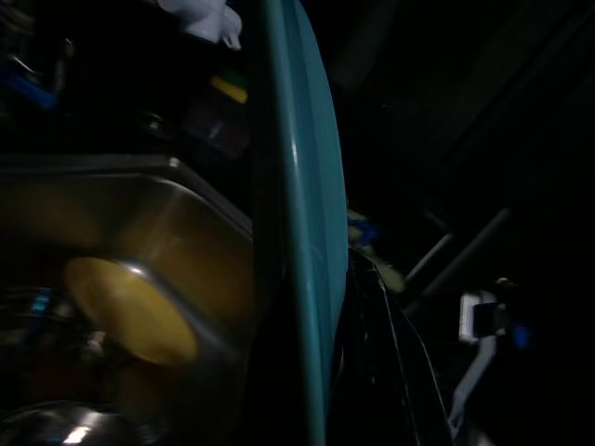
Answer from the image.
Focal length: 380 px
A string stretched from the spot at pixel x=309, y=253 to the spot at pixel x=224, y=196 would measure 57.1 centimeters.
The camera is separated from the spot at pixel x=363, y=239 by 75.0 centimeters.
The distance between the lens and the spot at pixel x=224, y=196 is 62.0 centimeters.
